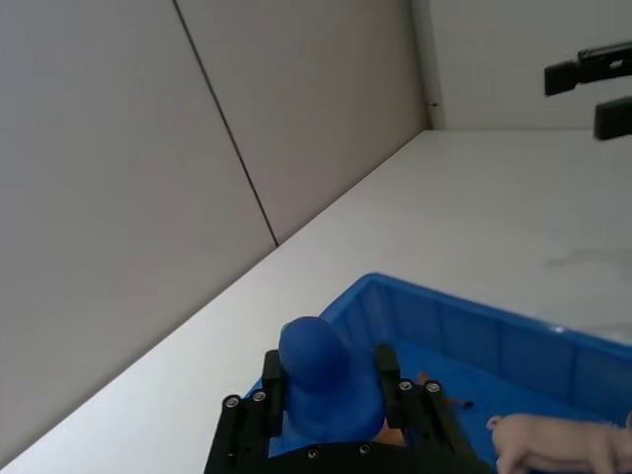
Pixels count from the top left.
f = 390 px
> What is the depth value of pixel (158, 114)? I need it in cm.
42.8 centimetres
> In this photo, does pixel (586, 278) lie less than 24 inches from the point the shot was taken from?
yep
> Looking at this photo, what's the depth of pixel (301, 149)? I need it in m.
0.583 metres
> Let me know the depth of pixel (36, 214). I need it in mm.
363 millimetres
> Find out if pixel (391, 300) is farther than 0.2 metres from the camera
yep
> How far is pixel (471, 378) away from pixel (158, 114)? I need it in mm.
406 millimetres
